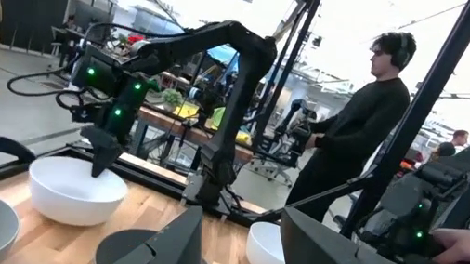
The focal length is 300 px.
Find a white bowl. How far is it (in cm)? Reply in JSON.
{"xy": [65, 203], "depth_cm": 45.9}
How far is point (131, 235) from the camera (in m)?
0.425
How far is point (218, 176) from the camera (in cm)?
71.6
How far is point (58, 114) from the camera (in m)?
3.493
